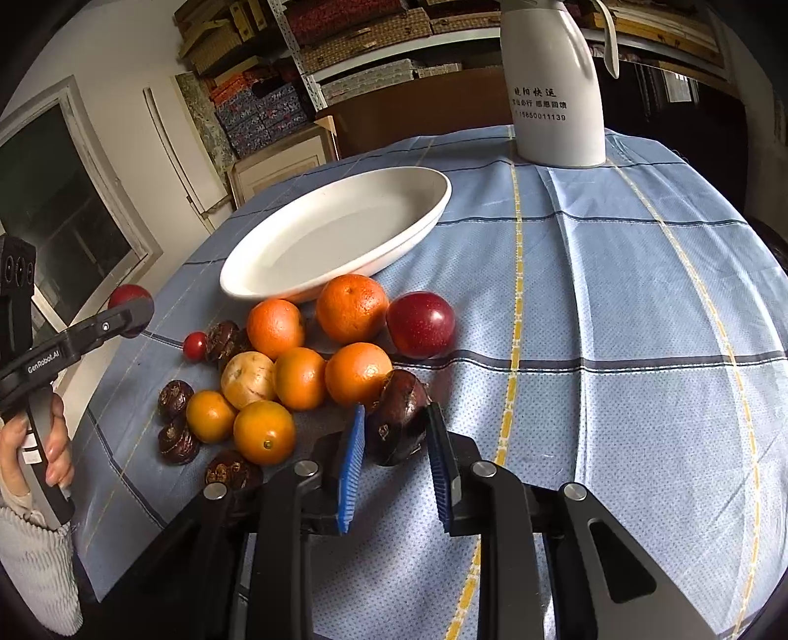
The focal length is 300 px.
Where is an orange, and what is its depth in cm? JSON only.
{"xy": [357, 369], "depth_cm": 14.9}
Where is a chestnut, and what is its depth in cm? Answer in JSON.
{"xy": [179, 447], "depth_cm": 16.3}
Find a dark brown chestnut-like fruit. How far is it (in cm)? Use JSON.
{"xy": [395, 427], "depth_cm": 11.8}
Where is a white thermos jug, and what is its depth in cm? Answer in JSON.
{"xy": [551, 114], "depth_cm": 26.7}
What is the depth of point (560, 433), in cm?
12.3
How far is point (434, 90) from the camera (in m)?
0.865
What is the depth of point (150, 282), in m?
1.003
